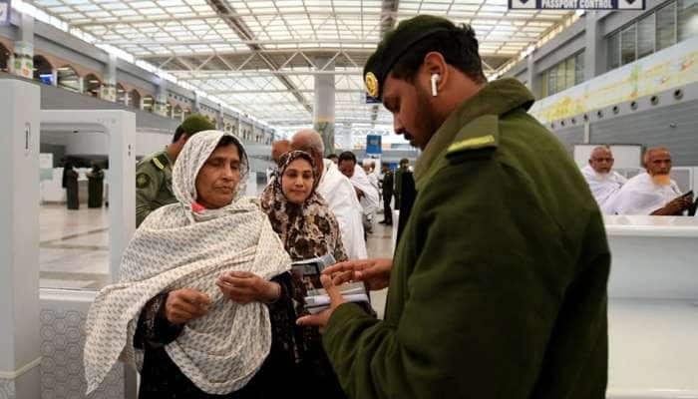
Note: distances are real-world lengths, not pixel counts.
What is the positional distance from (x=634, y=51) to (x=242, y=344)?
509 inches

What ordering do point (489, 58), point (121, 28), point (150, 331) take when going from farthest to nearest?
point (489, 58) > point (121, 28) > point (150, 331)

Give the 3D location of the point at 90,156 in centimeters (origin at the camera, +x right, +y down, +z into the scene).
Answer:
(-1014, -170, 1928)

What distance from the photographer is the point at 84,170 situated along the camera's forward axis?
16906 millimetres

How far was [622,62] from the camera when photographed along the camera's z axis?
12.3 meters

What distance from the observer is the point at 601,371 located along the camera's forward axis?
2.88ft

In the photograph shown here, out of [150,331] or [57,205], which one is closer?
[150,331]

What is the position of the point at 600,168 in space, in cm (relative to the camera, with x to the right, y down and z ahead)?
(292, -36, 571)

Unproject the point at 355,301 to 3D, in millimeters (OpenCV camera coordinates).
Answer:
(16, 249, 1197)

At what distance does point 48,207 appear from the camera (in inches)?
581

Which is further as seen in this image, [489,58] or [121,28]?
[489,58]

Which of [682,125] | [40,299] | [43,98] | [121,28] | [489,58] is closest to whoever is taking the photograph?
[40,299]

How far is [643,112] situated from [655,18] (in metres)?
2.03

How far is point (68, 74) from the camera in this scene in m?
17.2

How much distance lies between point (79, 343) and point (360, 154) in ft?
112

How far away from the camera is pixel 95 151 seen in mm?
19062

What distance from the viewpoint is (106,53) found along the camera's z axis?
18.6m

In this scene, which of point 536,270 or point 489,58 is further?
point 489,58

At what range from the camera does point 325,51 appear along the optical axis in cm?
2092

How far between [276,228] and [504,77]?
164cm

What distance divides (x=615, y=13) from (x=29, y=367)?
1414 centimetres

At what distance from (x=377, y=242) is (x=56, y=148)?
614 inches

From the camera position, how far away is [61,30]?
15.9 m
